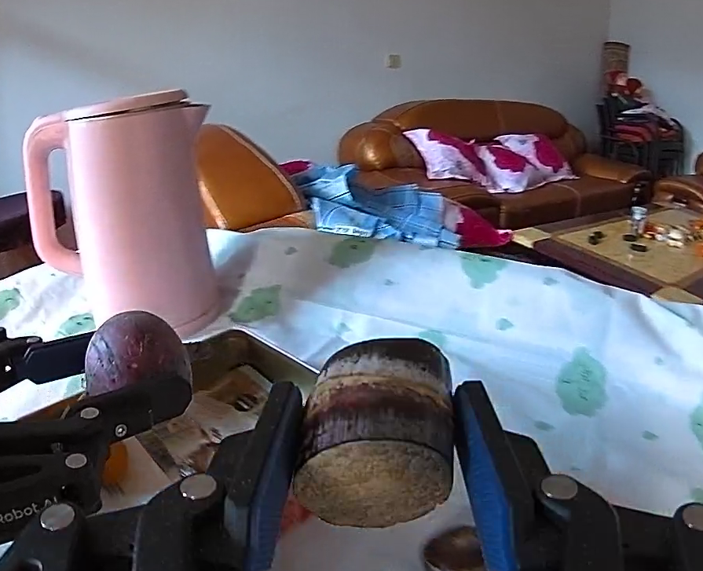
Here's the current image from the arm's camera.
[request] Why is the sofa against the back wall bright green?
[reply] The sofa isn't green; it's brown.
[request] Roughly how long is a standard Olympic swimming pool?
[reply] A standard Olympic swimming pool is 50 metres long.
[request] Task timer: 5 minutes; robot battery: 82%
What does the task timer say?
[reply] 5 minutes
[request] Tell me how far into the scene pixel [536, 129] sits, measured from the camera. Use cm. A rough figure will do.
[reply] 314 cm
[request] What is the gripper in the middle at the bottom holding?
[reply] A short, dark brown cylindrical piece
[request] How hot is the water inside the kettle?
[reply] I can't tell the water's temperature from a photo.
